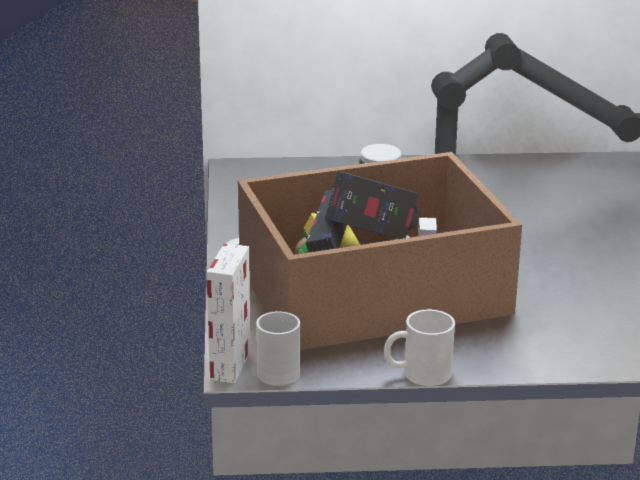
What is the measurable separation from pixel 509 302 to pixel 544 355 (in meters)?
0.135

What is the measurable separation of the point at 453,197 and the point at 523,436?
95.1 cm

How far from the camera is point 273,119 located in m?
3.023

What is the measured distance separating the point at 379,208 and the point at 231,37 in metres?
0.668

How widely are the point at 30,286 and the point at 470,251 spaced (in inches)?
81.59

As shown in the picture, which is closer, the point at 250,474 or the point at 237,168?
the point at 237,168

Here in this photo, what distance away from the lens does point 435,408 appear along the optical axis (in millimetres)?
3379

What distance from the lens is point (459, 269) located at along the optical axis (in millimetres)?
2433

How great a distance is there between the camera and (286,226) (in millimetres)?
2631

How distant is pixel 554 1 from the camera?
9.642 ft

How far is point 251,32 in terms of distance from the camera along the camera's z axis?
2.934 m

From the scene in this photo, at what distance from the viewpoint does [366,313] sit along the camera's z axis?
2.415m

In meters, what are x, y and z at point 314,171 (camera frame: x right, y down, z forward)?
(-0.010, -0.120, 2.607)

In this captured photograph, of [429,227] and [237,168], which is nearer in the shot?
[429,227]

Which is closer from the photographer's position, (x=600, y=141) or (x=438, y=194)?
(x=438, y=194)

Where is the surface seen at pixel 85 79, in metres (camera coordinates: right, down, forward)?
(-0.880, -0.602, 5.583)

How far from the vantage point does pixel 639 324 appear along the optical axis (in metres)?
2.486

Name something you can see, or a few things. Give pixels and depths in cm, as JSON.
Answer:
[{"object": "mug", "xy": [278, 348], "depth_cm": 228.2}]
